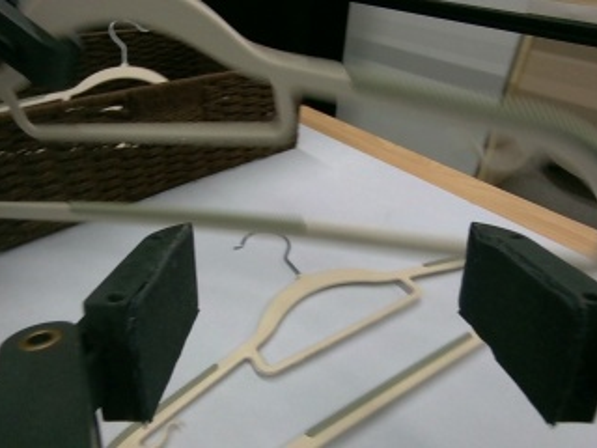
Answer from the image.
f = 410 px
the depth at the spot at (402, 211)?
0.450 meters
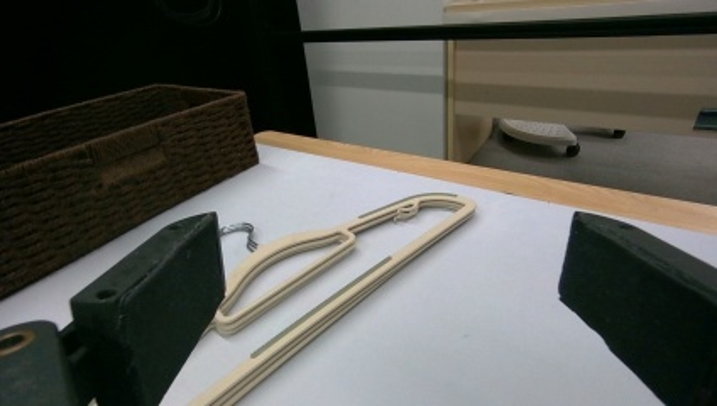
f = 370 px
the depth at the spot at (648, 109)?
1.164 meters
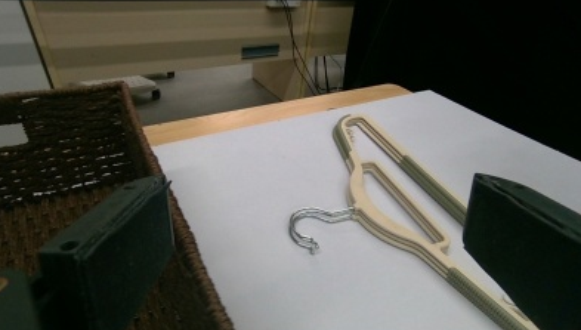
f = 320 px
the depth at the basket at (61, 147)?
0.318 meters
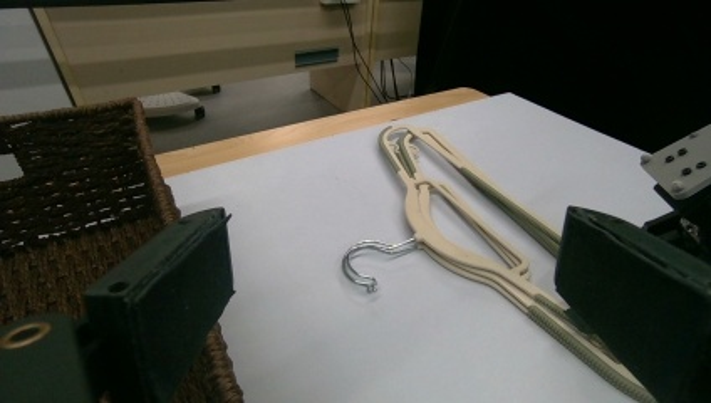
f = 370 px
the depth at the basket at (76, 183)?
0.313 meters
